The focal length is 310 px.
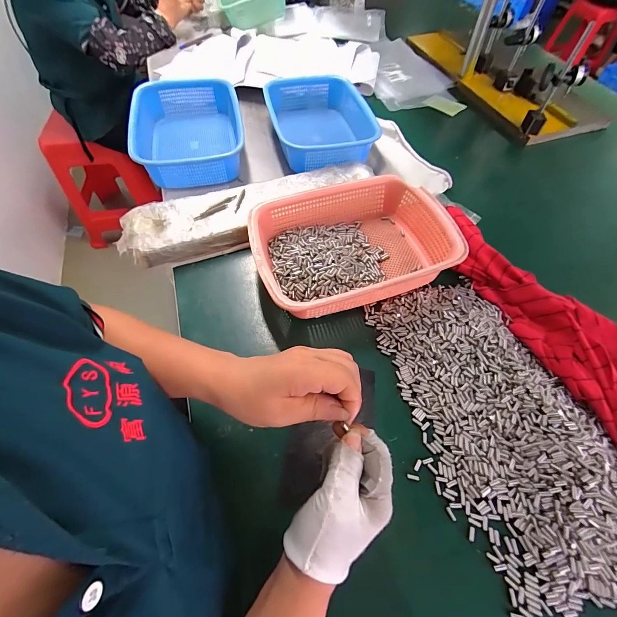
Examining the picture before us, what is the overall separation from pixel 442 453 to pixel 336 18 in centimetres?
131.0

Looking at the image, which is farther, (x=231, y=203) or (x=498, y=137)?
(x=498, y=137)

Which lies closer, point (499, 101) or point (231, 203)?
point (231, 203)

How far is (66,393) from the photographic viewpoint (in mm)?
201

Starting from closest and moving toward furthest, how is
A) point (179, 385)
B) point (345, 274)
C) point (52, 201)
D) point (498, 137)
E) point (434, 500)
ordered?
1. point (179, 385)
2. point (434, 500)
3. point (345, 274)
4. point (498, 137)
5. point (52, 201)

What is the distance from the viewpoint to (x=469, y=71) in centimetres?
84.5

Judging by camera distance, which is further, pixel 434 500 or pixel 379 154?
pixel 379 154

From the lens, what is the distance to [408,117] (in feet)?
2.681

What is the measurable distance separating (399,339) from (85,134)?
49.97 inches

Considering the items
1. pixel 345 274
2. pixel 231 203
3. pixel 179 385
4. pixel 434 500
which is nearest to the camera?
pixel 179 385

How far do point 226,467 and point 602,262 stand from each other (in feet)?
2.426

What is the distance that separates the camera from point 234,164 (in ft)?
1.915

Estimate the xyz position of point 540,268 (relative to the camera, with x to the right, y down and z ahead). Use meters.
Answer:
(0.482, -0.084, 0.654)

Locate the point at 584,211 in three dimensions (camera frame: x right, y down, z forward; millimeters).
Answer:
(556, -196, 633)

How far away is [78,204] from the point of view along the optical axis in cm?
126.2

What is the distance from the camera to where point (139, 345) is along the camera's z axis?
31.0 cm

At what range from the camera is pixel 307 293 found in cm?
46.3

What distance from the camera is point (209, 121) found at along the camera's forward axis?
72.5cm

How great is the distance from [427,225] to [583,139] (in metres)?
0.594

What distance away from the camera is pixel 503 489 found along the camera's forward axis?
0.352 metres

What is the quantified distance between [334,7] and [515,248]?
1.016 meters

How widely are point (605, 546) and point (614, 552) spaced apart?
0.011m

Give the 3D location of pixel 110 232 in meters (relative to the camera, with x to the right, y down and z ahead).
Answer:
(-0.873, -0.333, 1.389)
